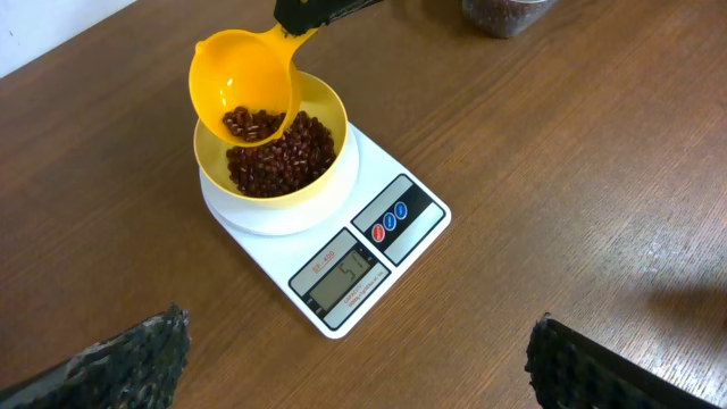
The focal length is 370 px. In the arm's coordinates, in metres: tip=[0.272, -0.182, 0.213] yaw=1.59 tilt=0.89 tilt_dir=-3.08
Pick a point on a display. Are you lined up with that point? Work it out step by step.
Display: pixel (344, 274)
Spot straight below the gripper: (374, 362)
Gap right in the picture ≈ -0.025 m
Gap up in the picture ≈ 0.066 m
Picture right, in the arm's axes = (cos(yaw), sin(yaw)) = (cos(1.59), sin(1.59)) = (-0.019, 1.000)
Picture up, in the arm's axes = (-sin(yaw), cos(yaw)) = (-1.000, -0.019)
Move = gap right · picture right + gap up · picture up = -0.025 · (-0.019, 1.000) + 0.066 · (-1.000, -0.019) = (-0.066, -0.026) m
New position = tip + move = (0.272, -0.182) + (-0.066, -0.026) = (0.206, -0.208) m
Distance to move = √((-0.066)² + (-0.026)²) = 0.071 m
Lined up (within 0.02 m)? 0.071 ≥ 0.02, so no
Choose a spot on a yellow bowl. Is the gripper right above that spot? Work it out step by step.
Yellow bowl: pixel (322, 103)
Spot straight below the gripper: (374, 362)
Gap right in the picture ≈ -0.044 m
Gap up in the picture ≈ 0.202 m
Picture right, in the arm's axes = (cos(yaw), sin(yaw)) = (cos(1.59), sin(1.59)) = (-0.019, 1.000)
Picture up, in the arm's axes = (-sin(yaw), cos(yaw)) = (-1.000, -0.019)
Move = gap right · picture right + gap up · picture up = -0.044 · (-0.019, 1.000) + 0.202 · (-1.000, -0.019) = (-0.201, -0.048) m
New position = tip + move = (0.272, -0.182) + (-0.201, -0.048) = (0.071, -0.230) m
Distance to move = √((-0.201)² + (-0.048)²) = 0.207 m
Lined up (within 0.02 m)? 0.207 ≥ 0.02, so no
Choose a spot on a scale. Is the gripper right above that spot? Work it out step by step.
Scale: pixel (336, 245)
Spot straight below the gripper: (374, 362)
Gap right in the picture ≈ -0.032 m
Gap up in the picture ≈ 0.090 m
Picture right, in the arm's axes = (cos(yaw), sin(yaw)) = (cos(1.59), sin(1.59)) = (-0.019, 1.000)
Picture up, in the arm's axes = (-sin(yaw), cos(yaw)) = (-1.000, -0.019)
Move = gap right · picture right + gap up · picture up = -0.032 · (-0.019, 1.000) + 0.090 · (-1.000, -0.019) = (-0.089, -0.034) m
New position = tip + move = (0.272, -0.182) + (-0.089, -0.034) = (0.183, -0.216) m
Distance to move = √((-0.089)² + (-0.034)²) = 0.095 m
Lined up (within 0.02 m)? 0.095 ≥ 0.02, so no
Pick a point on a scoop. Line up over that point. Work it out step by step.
Scoop: pixel (243, 72)
Spot straight below the gripper: (374, 362)
Gap right in the picture ≈ -0.075 m
Gap up in the picture ≈ 0.151 m
Picture right, in the arm's axes = (cos(yaw), sin(yaw)) = (cos(1.59), sin(1.59)) = (-0.019, 1.000)
Picture up, in the arm's axes = (-sin(yaw), cos(yaw)) = (-1.000, -0.019)
Move = gap right · picture right + gap up · picture up = -0.075 · (-0.019, 1.000) + 0.151 · (-1.000, -0.019) = (-0.150, -0.078) m
New position = tip + move = (0.272, -0.182) + (-0.150, -0.078) = (0.122, -0.260) m
Distance to move = √((-0.150)² + (-0.078)²) = 0.169 m
Already lined up (within 0.02 m)? 0.169 ≥ 0.02, so no
